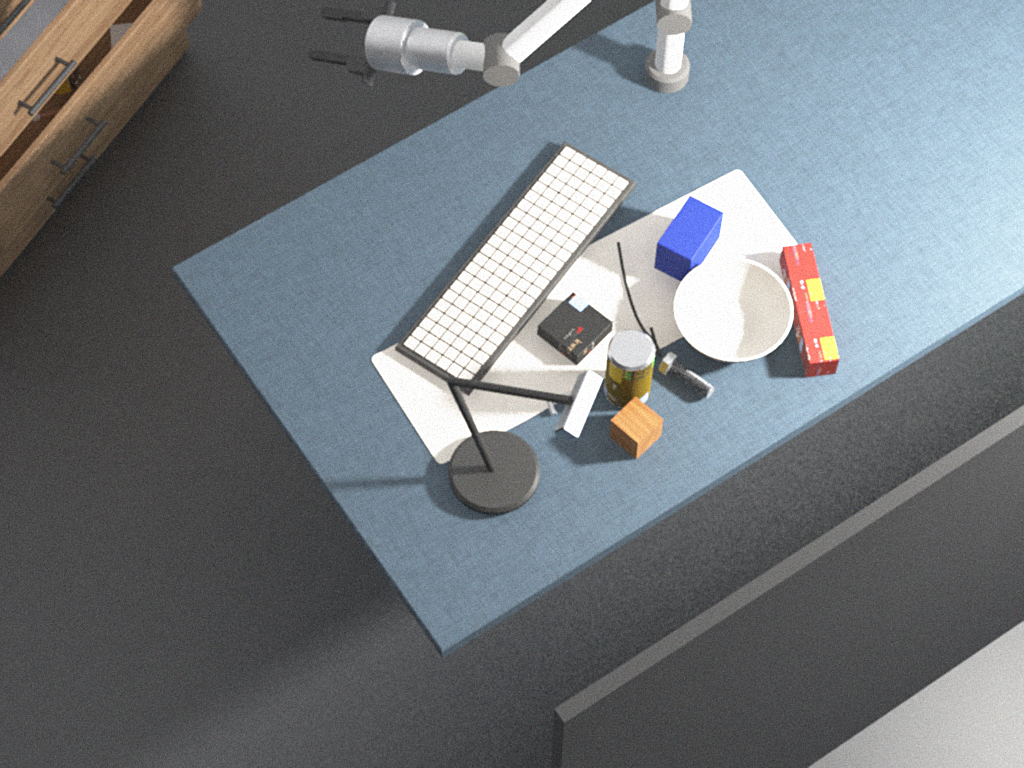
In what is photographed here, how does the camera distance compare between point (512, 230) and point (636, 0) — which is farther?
point (636, 0)

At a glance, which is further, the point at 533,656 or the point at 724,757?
the point at 533,656

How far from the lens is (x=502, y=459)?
3.118 metres

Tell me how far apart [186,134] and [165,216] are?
180 mm

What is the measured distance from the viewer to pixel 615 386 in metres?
3.125

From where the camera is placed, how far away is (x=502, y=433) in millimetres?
3137

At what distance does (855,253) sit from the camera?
3.299 metres

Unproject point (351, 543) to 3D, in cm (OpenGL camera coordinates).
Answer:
(-26.9, -26.7, -373.6)

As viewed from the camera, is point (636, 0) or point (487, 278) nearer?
point (487, 278)

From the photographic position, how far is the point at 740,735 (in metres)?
3.100

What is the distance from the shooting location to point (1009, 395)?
3870 millimetres

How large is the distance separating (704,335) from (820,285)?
0.597ft

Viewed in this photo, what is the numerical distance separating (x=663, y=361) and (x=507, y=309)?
241 mm

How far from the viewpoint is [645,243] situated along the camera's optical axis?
330.5 cm

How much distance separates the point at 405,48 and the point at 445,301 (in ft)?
1.215

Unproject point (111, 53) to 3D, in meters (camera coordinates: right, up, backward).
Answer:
(-0.690, 0.569, -3.843)

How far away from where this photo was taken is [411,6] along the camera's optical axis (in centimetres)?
426.1

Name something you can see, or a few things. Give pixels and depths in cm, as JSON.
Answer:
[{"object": "block", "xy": [688, 238], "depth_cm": 322.5}, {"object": "box", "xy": [575, 328], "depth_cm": 320.5}]
